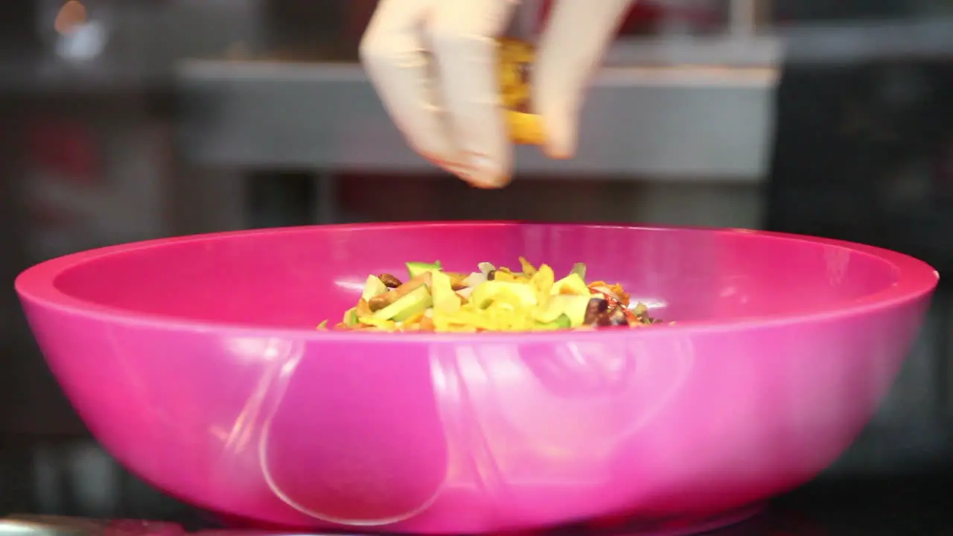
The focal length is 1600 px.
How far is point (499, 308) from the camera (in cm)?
51.2
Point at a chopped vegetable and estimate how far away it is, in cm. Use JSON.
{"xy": [490, 301], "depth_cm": 52.1}
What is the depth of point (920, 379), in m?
0.613
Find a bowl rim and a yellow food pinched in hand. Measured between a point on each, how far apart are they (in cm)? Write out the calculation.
Bowl rim: at (48, 294), depth ≈ 46.7 cm
Yellow food pinched in hand: at (518, 92), depth ≈ 53.4 cm
Offset in the image plane ≈ 15.4 cm
Depth offset = 53.4 − 46.7 = 6.7 cm
Distance = √(offset in the image plane² + depth offset²) = √(15.4² + 6.7²) = 16.8 cm
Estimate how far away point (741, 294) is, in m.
0.586
